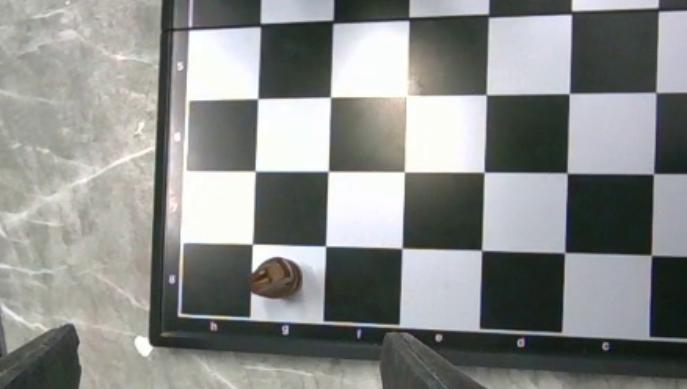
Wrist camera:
Query: How far back from the lens is the point at (673, 61), in mm? No need to be exact. Number only.
Result: 286
Query: Estimate the camera's range to the point at (593, 229). Report lengths in mm. No need to be exact. Number only.
Result: 281
Query: Let me check the distance from the point at (673, 61) to the point at (309, 5). Report lengths in mm. No need to be exact. Number only.
Result: 145
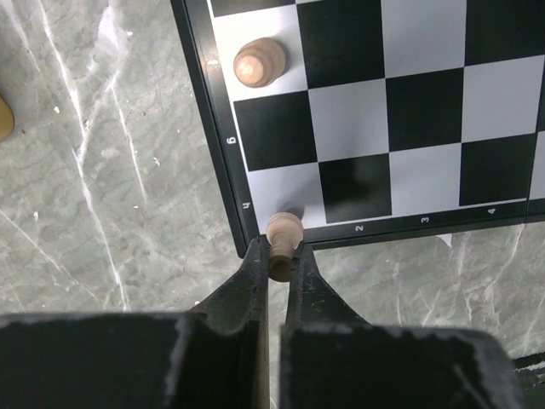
Query: How far back from the lens is the point at (71, 121), in mm? No need to be exact. Number only.
Result: 183
Query: Estimate the camera's range to the point at (440, 356). Report lengths in mm. No need to be exact. Number only.
Result: 31
Query: Let me check the distance from the point at (169, 227) to the point at (133, 119). Report lengths in mm. No need to be exact. Number only.
Result: 58
